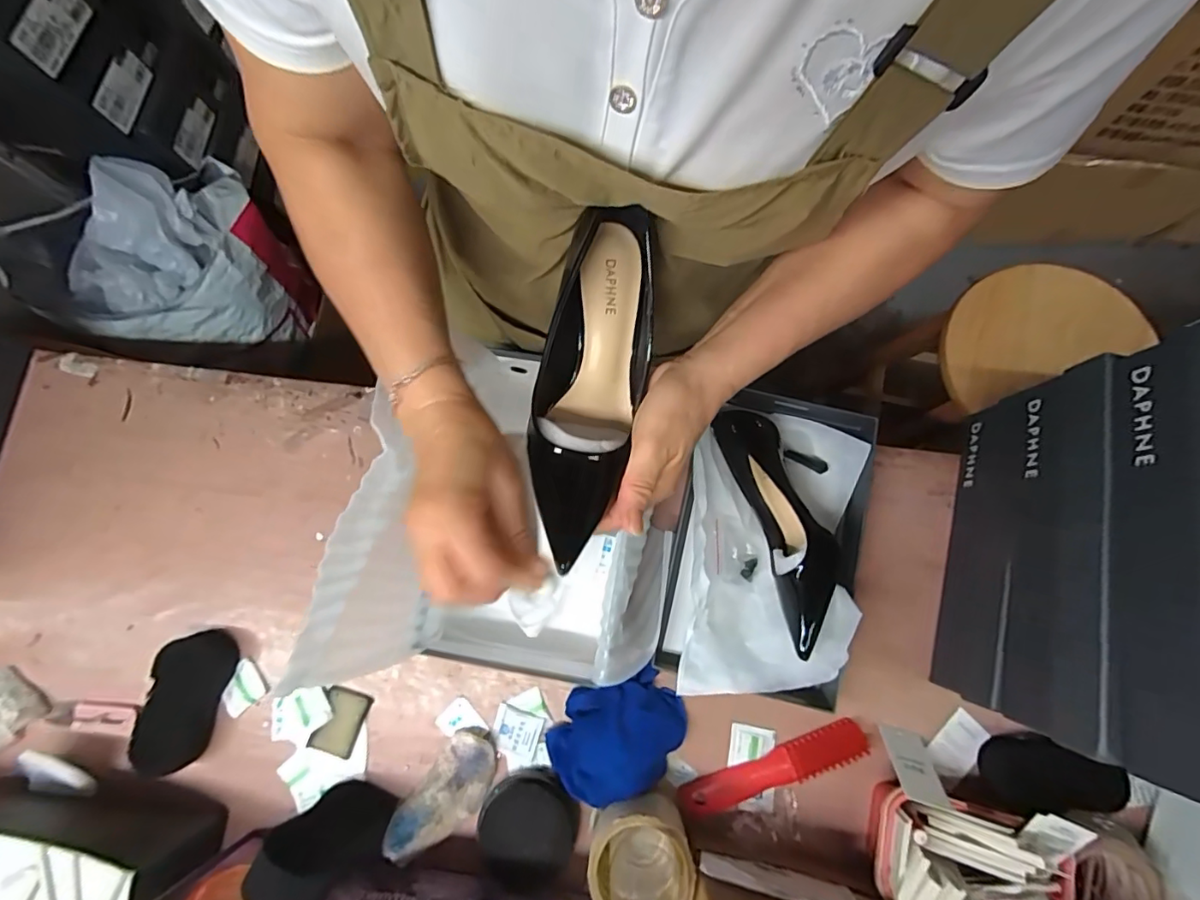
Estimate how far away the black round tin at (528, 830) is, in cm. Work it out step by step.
Edge pixels: (530, 766), (530, 894)
Actual size parallel to the image plane ~ 12.2 cm
Size in the image = 894 - 766 = 128 px
Focal length ~ 520 px
Distance = focal length * actual size / size in the image = 520 * 12.2 / 128 = 49.6 cm
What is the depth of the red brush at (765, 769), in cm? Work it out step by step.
Edge pixels: (681, 808), (865, 732)
Actual size parallel to the image plane ~ 20.0 cm
Size in the image = sqrt((865 - 681)**2 + (808 - 732)**2) = 199 px
Distance = focal length * actual size / size in the image = 520 * 20.0 / 199 = 52.3 cm
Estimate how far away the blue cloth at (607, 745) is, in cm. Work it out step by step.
Edge pixels: (549, 759), (687, 714)
Actual size parallel to the image plane ~ 14.3 cm
Size in the image = sqrt((687 - 549)**2 + (759 - 714)**2) = 145 px
Distance = focal length * actual size / size in the image = 520 * 14.3 / 145 = 51.3 cm
